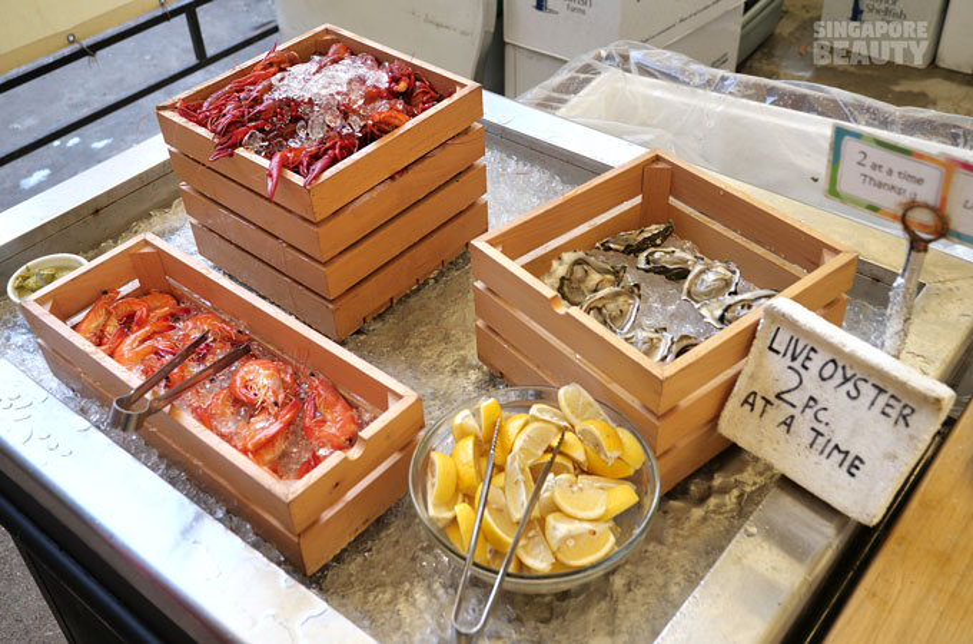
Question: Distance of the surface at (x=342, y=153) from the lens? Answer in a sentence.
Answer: From the lens, the surface at (x=342, y=153) is about 1.62 m away.

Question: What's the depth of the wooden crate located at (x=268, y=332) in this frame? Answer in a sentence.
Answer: From where the picture was taken, the wooden crate located at (x=268, y=332) is about 1.57 m away.

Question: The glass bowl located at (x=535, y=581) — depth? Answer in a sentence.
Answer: The camera is separated from the glass bowl located at (x=535, y=581) by 1.29 m.

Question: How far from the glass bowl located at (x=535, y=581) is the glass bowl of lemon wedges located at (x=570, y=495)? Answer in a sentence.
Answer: The vector from the glass bowl of lemon wedges located at (x=570, y=495) to the glass bowl located at (x=535, y=581) has a length of 0.10 m.

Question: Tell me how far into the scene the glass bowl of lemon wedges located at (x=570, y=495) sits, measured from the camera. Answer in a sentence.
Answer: The glass bowl of lemon wedges located at (x=570, y=495) lies at roughly 1.34 m from the camera.

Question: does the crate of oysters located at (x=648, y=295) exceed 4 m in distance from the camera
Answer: no

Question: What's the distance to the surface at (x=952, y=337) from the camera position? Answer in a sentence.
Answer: Relative to the camera, the surface at (x=952, y=337) sits at a depth of 1.59 m.

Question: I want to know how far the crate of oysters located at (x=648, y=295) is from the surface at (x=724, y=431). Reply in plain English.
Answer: Straight-line distance, the crate of oysters located at (x=648, y=295) to the surface at (x=724, y=431): 0.23 m.

